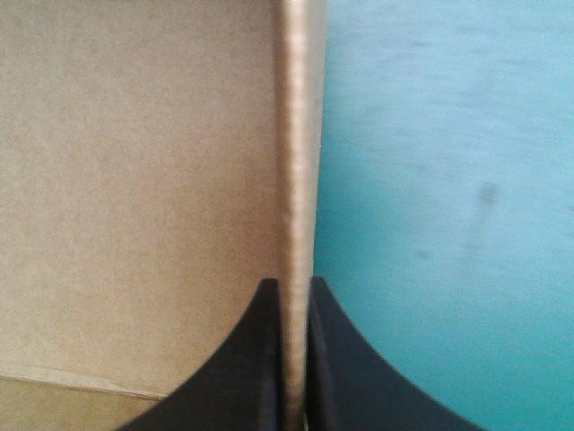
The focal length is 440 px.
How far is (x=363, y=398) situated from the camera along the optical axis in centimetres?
6.7

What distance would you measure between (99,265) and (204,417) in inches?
5.79

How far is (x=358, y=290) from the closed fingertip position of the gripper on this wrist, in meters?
0.102

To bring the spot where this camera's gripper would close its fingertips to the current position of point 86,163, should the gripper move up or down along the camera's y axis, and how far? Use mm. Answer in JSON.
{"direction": "up", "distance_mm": 45}

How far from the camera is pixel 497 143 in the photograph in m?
0.202

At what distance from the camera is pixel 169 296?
0.622 feet

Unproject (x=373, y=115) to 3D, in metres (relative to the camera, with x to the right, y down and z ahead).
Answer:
(0.041, -0.037, 0.206)

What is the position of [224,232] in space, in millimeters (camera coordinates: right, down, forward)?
(-25, 15, 178)

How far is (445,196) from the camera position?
208 millimetres

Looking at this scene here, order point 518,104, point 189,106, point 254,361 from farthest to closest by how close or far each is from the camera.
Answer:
1. point 518,104
2. point 189,106
3. point 254,361

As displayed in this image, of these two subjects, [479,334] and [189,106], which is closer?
[189,106]

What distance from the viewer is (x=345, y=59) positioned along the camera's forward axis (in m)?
0.204

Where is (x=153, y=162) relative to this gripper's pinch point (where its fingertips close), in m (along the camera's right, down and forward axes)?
(-0.053, -0.045, 0.052)

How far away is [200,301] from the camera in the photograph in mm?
187

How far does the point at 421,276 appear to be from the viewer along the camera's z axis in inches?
8.41

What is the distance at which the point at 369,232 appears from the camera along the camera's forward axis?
0.699ft

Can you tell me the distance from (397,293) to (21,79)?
0.188 metres

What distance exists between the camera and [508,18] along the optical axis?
195 millimetres

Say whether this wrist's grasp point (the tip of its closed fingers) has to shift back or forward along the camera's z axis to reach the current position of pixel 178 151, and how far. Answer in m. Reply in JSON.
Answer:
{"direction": "forward", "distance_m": 0.049}

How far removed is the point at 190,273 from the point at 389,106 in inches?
4.57

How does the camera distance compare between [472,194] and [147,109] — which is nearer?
[147,109]

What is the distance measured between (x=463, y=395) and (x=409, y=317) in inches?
1.88

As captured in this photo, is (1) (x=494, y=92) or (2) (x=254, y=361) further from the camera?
(1) (x=494, y=92)

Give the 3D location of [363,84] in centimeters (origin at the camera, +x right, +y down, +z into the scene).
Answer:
(3.6, -5.1, 20.4)

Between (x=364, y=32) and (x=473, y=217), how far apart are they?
0.099 meters

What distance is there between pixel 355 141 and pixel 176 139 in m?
0.084

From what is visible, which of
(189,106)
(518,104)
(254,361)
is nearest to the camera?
(254,361)
